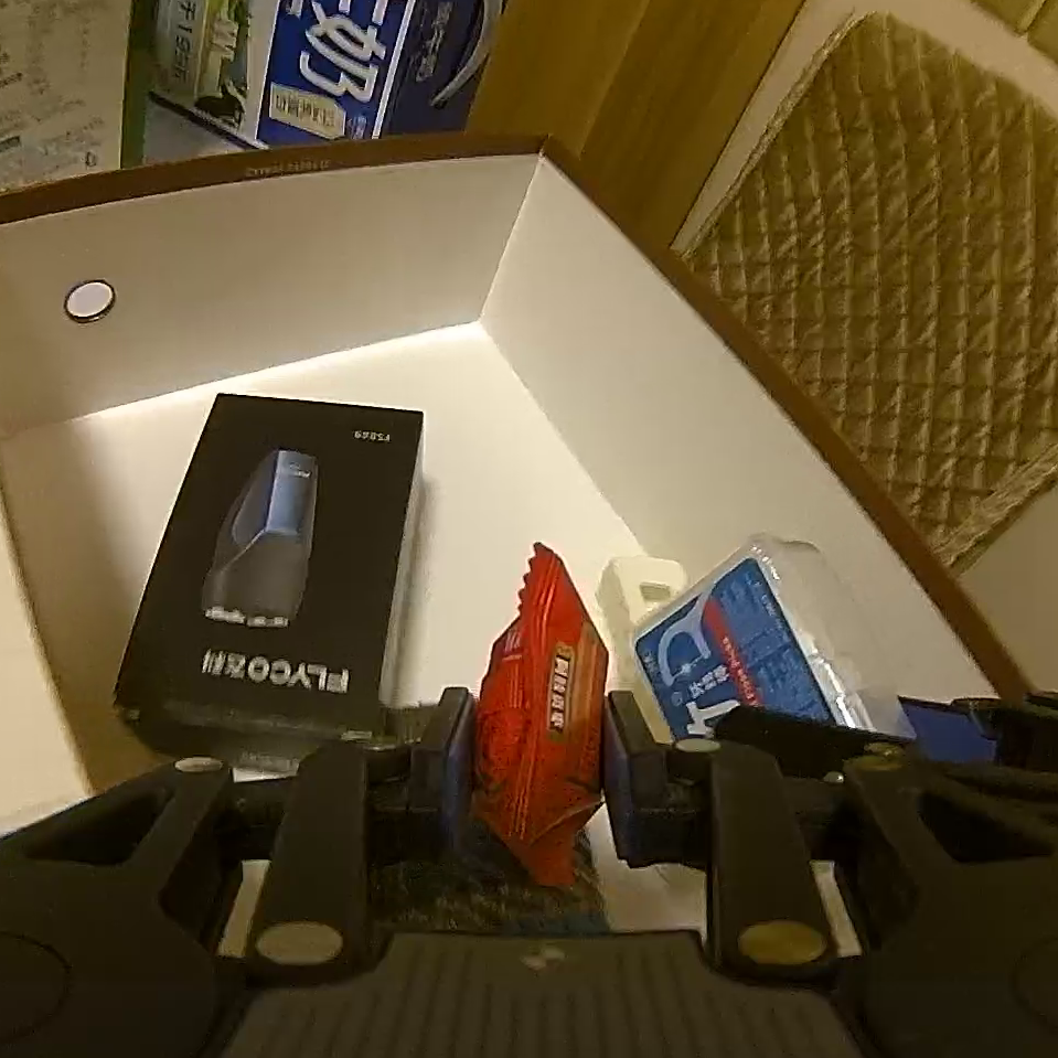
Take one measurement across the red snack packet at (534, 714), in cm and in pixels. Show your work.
Real size ≈ 2.1 cm
Opposite edges: (475, 711), (601, 719)
Size in the image = √((601 − 475)² + (719 − 711)²) = 126 px
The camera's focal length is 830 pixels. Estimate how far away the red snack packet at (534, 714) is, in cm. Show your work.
Depth = focal length × real size / size in the image = 830 × 2.1 / 126 = 13.8 cm
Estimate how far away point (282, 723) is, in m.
0.21
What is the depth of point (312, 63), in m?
0.38
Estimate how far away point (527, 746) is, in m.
0.13
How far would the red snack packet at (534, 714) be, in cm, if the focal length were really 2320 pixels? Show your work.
Depth = focal length × real size / size in the image = 2320 × 2.1 / 126 = 38.7 cm
